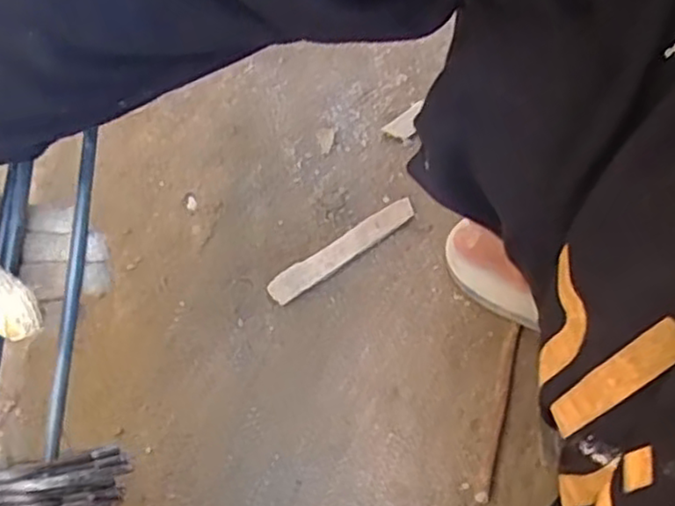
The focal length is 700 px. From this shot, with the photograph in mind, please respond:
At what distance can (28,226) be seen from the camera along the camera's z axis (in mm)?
402

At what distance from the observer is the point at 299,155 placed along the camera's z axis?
631mm

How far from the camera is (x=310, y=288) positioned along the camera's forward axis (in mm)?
586

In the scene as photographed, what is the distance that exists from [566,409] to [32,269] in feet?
0.960

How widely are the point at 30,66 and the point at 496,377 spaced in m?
0.410

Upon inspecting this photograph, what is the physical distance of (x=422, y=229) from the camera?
614 millimetres

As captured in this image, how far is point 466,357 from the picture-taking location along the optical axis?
57.6 cm

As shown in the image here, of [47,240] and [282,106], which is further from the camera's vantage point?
[282,106]

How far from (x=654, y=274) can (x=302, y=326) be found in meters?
0.388

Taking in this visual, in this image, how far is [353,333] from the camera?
584 mm

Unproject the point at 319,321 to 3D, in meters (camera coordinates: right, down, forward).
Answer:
(-0.015, 0.057, 0.586)

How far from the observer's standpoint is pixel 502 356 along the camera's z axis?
568mm

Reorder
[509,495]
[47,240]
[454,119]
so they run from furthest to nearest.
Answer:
[509,495] → [47,240] → [454,119]

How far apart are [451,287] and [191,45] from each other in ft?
1.136

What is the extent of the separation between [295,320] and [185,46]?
1.016 ft

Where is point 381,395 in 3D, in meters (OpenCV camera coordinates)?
(0.036, 0.116, 0.570)

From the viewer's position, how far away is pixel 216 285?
1.967 ft

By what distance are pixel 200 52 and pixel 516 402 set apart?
381mm

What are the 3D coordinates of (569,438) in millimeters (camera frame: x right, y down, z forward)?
(91, 73, 277)

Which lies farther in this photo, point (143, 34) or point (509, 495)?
point (509, 495)

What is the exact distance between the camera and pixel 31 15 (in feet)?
0.976

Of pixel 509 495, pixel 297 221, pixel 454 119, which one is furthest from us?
pixel 297 221

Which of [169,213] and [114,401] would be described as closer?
[114,401]
